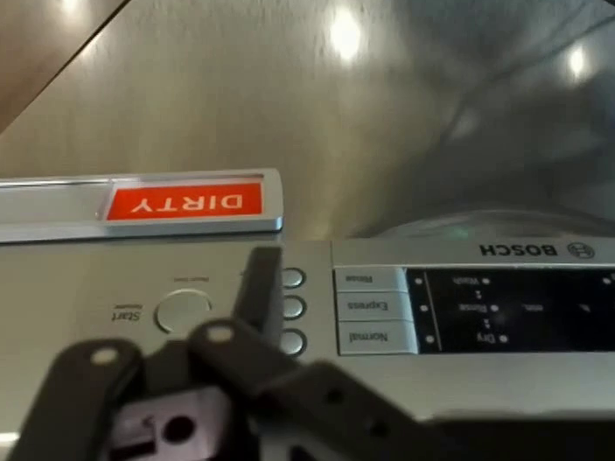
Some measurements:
The range from the camera to the larger round Start button at pixel column 183, row 312 is 0.253 metres.
From the viewpoint of this photo, the dark display at pixel column 529, row 311 is 0.255 metres away.
distance from the larger round Start button at pixel column 183, row 312 to the dark display at pixel column 529, row 311 is roughly 0.137 metres
